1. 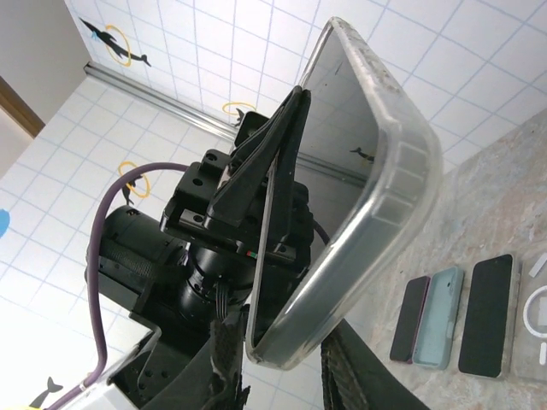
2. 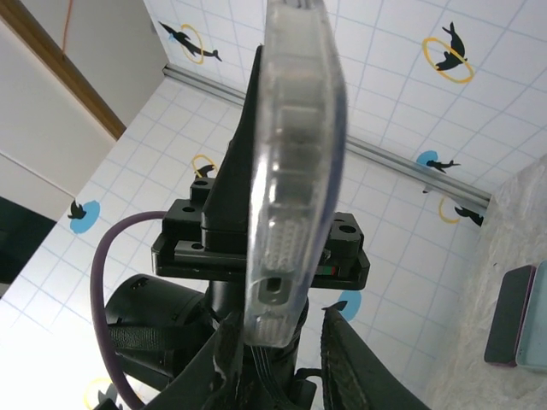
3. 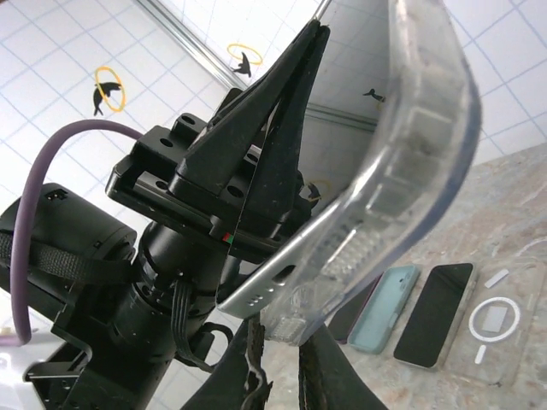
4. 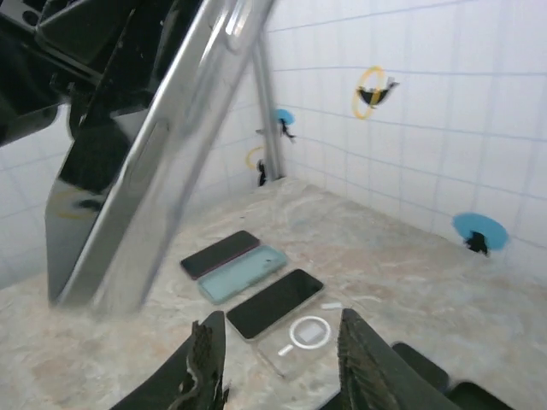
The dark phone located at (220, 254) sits 63.0 cm from the camera.
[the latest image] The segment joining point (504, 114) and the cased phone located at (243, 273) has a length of 46.2 cm.
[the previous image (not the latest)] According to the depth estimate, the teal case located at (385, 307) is 51.2 cm from the camera.
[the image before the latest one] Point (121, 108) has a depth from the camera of 78.0 cm.
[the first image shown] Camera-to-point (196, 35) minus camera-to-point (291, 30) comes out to 10.3 cm.
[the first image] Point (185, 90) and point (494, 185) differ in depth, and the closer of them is point (494, 185).
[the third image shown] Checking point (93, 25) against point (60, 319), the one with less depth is point (60, 319).
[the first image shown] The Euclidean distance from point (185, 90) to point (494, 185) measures 72.1 cm.
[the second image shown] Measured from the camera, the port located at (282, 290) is 7.4 cm away.
